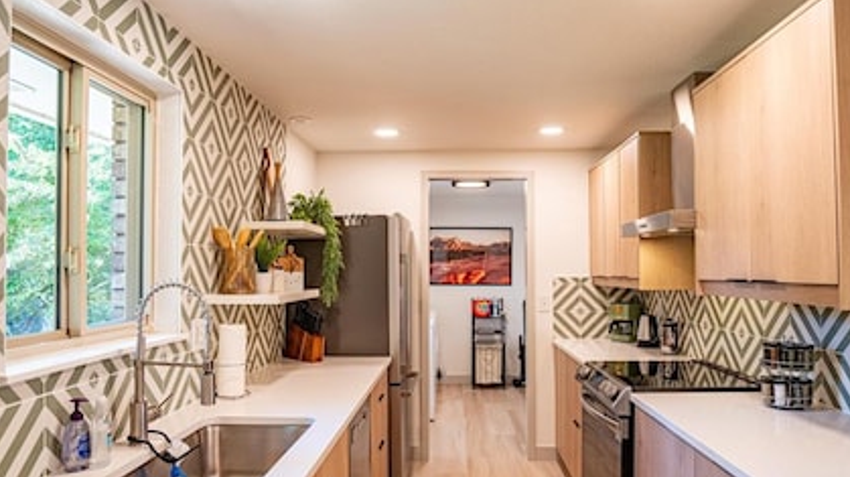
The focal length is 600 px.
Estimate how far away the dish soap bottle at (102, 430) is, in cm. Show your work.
Endpoints: (99, 393), (102, 466)
Actual size ≈ 19.6 cm
Size in pixels = √((102 - 99)² + (466 - 393)²) = 73 px
Distance = focal length · actual size / size in pixels = 600 · 19.6 / 73 = 161.1 cm
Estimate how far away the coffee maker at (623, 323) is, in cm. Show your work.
Endpoints: (631, 299), (631, 342)
Actual size ≈ 30.3 cm
Size in pixels = 342 - 299 = 43 px
Distance = focal length · actual size / size in pixels = 600 · 30.3 / 43 = 422.8 cm
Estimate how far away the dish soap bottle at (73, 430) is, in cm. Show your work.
Endpoints: (75, 398), (75, 471)
Actual size ≈ 19.1 cm
Size in pixels = 471 - 398 = 73 px
Distance = focal length · actual size / size in pixels = 600 · 19.1 / 73 = 157.0 cm
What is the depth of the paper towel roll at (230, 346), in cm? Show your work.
Endpoints: (231, 323), (231, 364)
Actual size ≈ 16.7 cm
Size in pixels = 364 - 323 = 41 px
Distance = focal length · actual size / size in pixels = 600 · 16.7 / 41 = 244.4 cm
